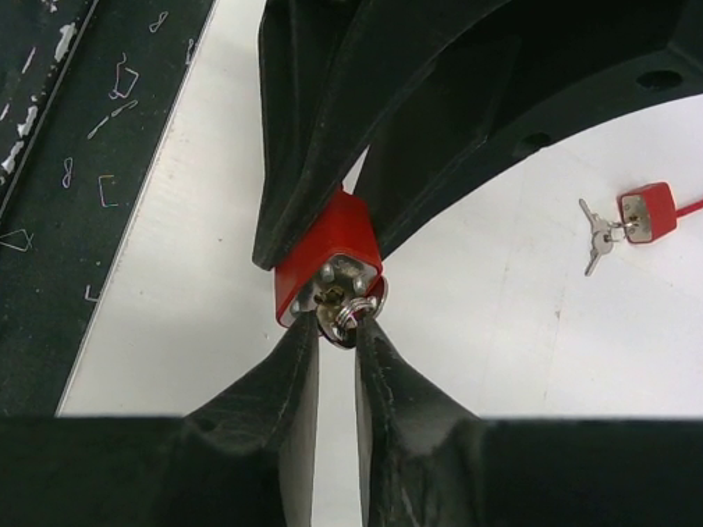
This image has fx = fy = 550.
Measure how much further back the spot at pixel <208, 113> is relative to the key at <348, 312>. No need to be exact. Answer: 9 centimetres.
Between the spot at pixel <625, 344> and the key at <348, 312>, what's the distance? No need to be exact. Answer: 27 centimetres.
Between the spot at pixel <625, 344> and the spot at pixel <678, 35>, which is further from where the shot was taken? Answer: The spot at pixel <625, 344>.
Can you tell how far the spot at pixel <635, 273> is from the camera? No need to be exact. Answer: 36 centimetres.
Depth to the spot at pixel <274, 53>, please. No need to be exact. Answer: 16 centimetres.
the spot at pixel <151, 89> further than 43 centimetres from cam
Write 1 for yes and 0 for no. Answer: 0
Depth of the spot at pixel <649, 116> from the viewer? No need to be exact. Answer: 38 centimetres.
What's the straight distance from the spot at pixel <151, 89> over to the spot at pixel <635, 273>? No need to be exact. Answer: 31 centimetres.
